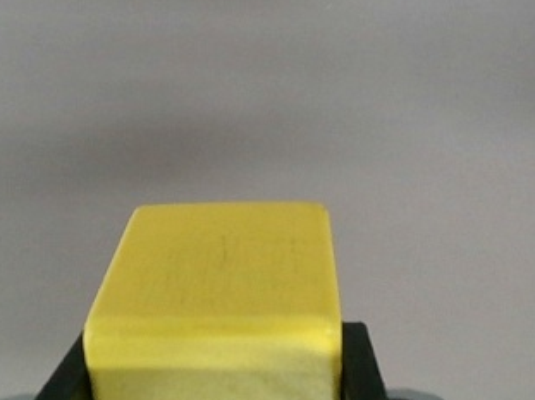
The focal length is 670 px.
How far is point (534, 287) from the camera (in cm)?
41.3
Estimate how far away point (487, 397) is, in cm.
43.8
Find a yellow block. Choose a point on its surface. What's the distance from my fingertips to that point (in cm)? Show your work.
Where the fingertips would meet: at (223, 354), depth ≈ 16.4 cm
Yellow block: at (212, 333), depth ≈ 12.1 cm
Forward = object depth − fingertip depth = 12.1 − 16.4 = -4.3 cm
Right of the fingertips ≈ 0.1 cm
Down from the fingertips ≈ -1.9 cm
Total distance = √(forward² + right² + down²) = √((-4.3)² + 0.1² + (-1.9)²) = 4.7 cm
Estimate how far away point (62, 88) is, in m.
0.38
